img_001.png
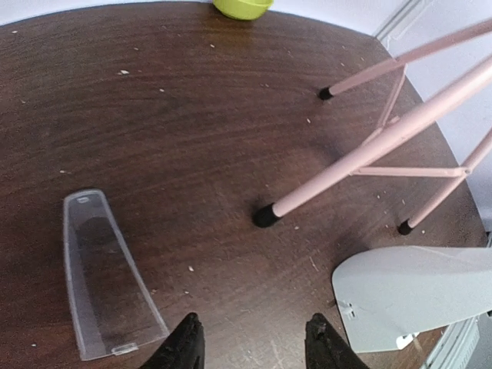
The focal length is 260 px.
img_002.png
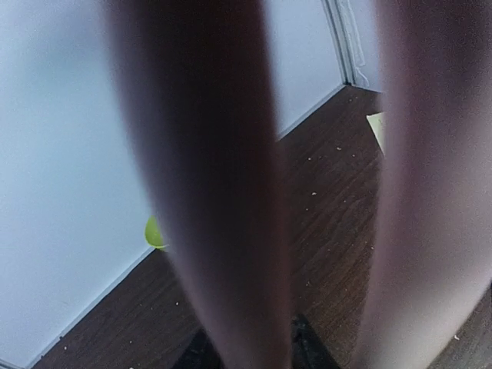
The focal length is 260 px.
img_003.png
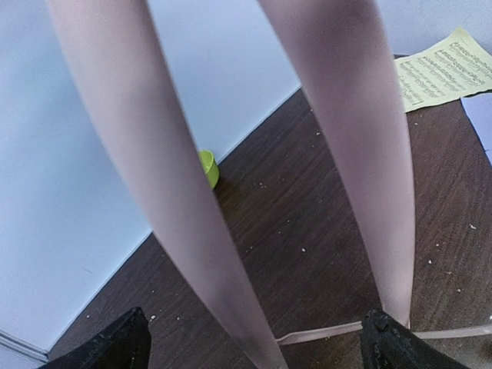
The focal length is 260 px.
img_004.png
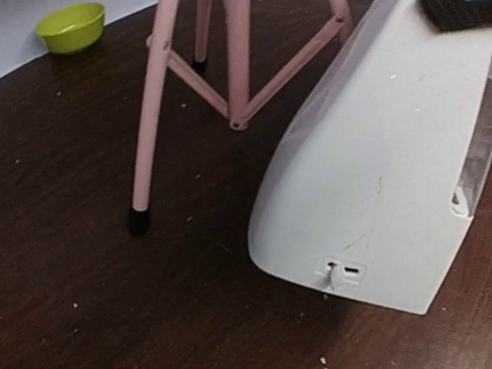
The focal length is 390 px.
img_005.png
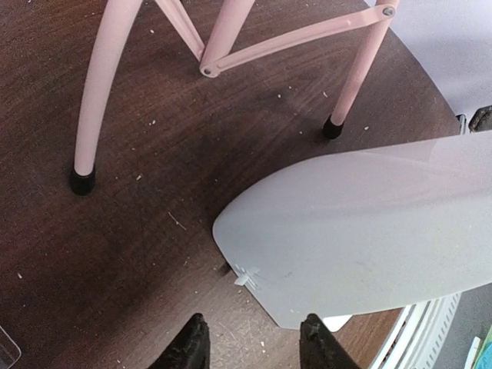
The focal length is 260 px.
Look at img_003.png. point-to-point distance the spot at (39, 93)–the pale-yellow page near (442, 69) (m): 0.758
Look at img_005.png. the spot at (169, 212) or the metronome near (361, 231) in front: metronome near (361, 231)
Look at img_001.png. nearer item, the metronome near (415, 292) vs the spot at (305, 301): metronome near (415, 292)
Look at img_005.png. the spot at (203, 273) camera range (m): 0.182
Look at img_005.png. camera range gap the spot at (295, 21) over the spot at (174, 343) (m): 0.242
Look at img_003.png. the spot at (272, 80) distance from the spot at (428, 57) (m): 0.374
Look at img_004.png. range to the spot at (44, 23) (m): 0.521
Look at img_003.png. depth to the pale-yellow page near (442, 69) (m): 0.384
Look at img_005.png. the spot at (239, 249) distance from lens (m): 0.154
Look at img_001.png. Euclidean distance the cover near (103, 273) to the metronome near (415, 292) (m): 0.268
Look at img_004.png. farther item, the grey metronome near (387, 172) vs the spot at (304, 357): spot at (304, 357)
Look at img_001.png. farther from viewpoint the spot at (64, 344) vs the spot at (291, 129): spot at (291, 129)
